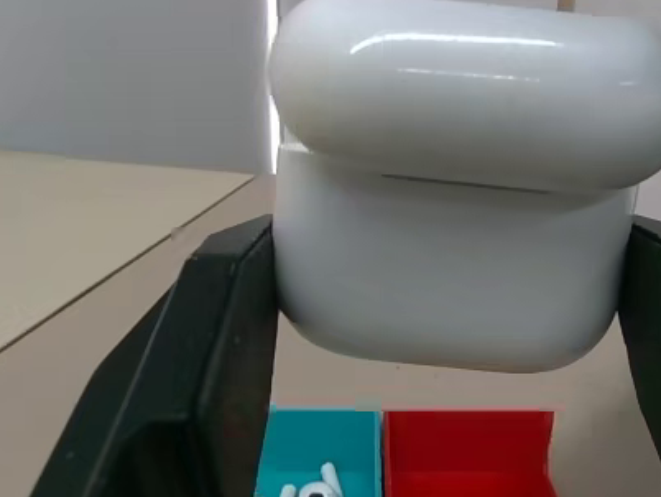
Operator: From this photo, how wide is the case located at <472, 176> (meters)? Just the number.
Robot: 0.048
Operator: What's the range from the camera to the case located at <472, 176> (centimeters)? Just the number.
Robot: 7.8
